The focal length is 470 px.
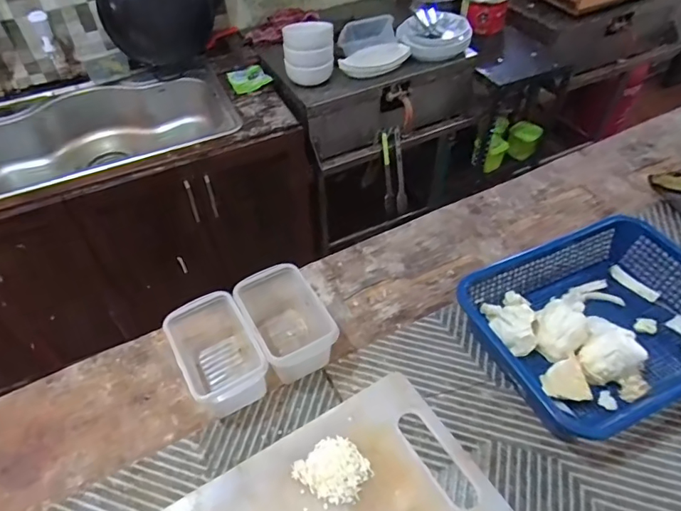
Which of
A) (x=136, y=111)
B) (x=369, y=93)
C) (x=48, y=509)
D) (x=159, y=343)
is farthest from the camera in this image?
(x=136, y=111)

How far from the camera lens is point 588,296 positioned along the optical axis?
0.753 metres

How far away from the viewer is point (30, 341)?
55.23 inches

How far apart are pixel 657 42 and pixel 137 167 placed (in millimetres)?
1699

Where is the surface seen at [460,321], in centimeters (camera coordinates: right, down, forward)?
(18.4, 10.2, 74.4)

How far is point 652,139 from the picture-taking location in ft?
3.376

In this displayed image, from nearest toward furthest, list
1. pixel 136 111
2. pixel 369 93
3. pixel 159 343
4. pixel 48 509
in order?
pixel 48 509, pixel 159 343, pixel 369 93, pixel 136 111

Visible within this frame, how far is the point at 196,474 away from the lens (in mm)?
605

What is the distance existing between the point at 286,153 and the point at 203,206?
0.928ft

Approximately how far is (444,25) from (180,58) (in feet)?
2.689

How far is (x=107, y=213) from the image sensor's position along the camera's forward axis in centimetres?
126.1

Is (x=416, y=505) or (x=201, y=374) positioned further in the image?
(x=201, y=374)

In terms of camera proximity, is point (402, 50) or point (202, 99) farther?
point (202, 99)

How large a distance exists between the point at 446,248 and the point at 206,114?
3.574ft

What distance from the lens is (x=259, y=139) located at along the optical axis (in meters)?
1.281

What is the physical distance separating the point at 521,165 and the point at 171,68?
1321 mm

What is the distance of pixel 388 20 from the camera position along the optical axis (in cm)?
132.3

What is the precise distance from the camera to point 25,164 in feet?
4.877

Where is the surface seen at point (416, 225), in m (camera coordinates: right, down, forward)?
(0.140, -0.055, 0.887)

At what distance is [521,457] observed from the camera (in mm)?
615

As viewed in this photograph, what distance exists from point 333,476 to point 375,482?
0.054 meters

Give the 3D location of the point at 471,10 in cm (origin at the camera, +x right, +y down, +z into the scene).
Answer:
(41.7, -78.8, 154.8)

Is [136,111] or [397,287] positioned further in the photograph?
[136,111]
